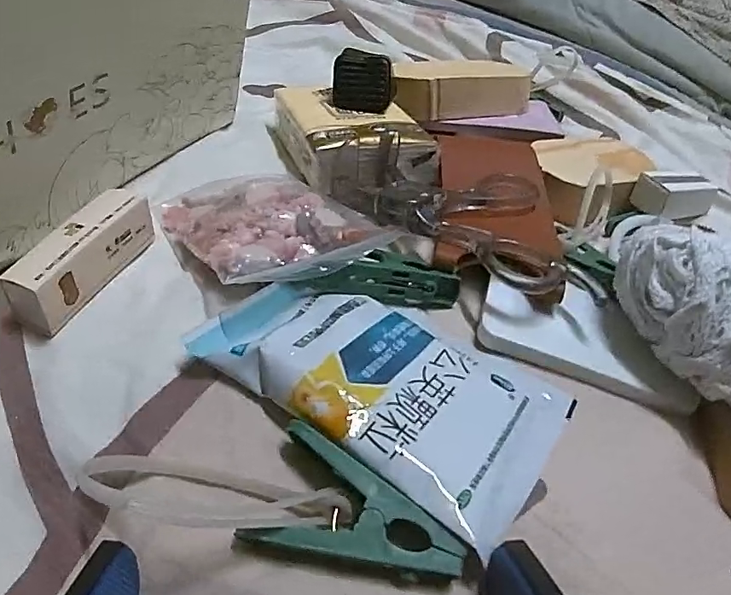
Given the spot at (64, 308) and the spot at (370, 167), the farther one from the lens is the spot at (370, 167).
The nearer to the camera, of the spot at (577, 304) and the spot at (538, 386), is the spot at (538, 386).
The estimated distance from the spot at (64, 308) to the spot at (588, 23) is 26.0 inches.
